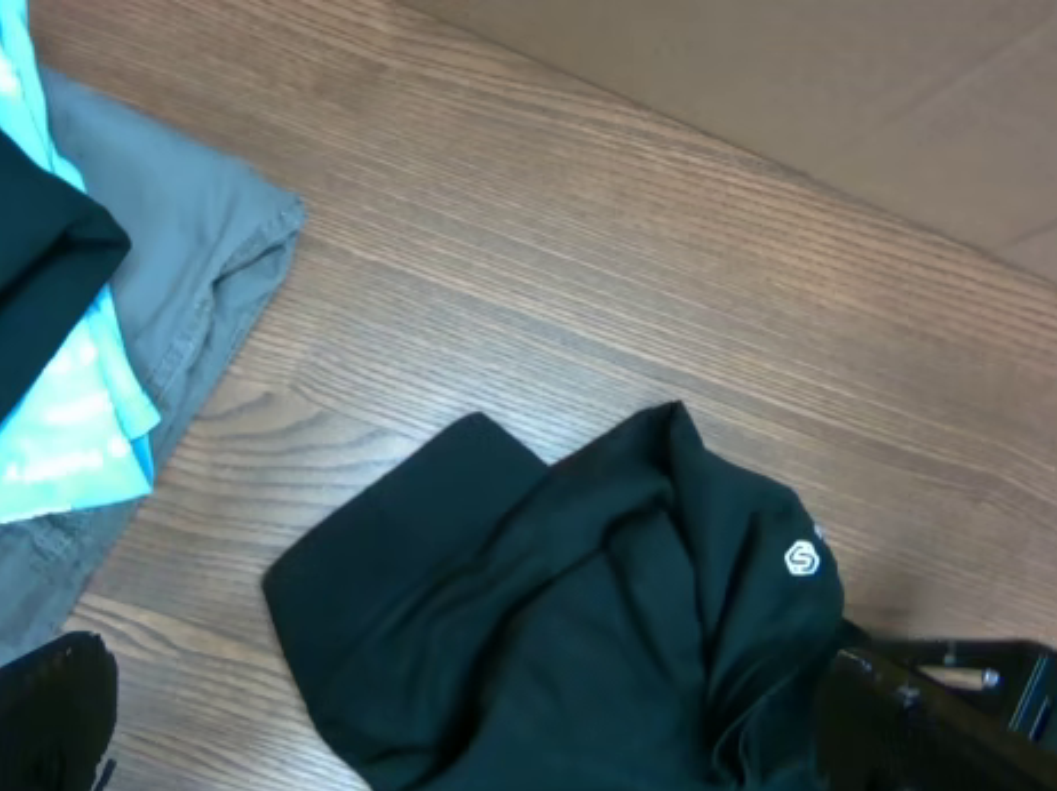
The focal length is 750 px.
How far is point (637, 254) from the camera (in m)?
0.456
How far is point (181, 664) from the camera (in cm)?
35.8
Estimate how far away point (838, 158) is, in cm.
46.8
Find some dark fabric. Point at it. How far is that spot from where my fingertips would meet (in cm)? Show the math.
Where the fingertips would meet: pixel (465, 676), depth ≈ 9.5 cm
Dark fabric: pixel (557, 632), depth ≈ 38.2 cm
Ahead = object depth - fingertip depth = 38.2 - 9.5 = 28.7 cm
Right of the fingertips ≈ 4.4 cm
Down from the fingertips ≈ 7.9 cm
Straight-line distance = √(ahead² + right² + down²) = √(28.7² + 4.4² + 7.9²) = 30.1 cm
